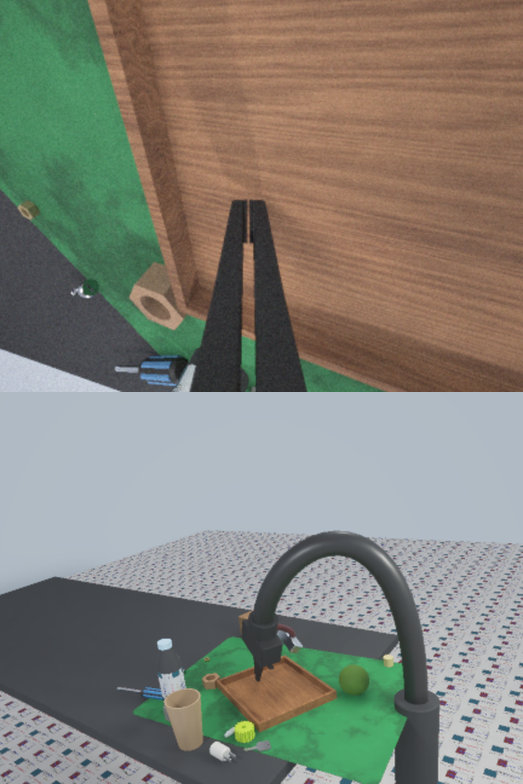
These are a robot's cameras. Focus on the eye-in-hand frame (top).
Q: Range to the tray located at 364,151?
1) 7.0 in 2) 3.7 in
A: 2)
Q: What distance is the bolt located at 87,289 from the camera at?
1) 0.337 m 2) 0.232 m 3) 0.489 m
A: 2)
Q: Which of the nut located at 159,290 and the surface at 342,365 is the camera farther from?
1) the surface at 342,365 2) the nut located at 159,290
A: 2)
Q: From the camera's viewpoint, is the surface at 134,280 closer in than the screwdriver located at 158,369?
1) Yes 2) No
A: 1)
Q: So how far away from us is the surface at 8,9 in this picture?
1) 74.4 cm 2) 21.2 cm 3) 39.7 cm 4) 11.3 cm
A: 4)
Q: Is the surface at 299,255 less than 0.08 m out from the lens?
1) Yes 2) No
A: 2)
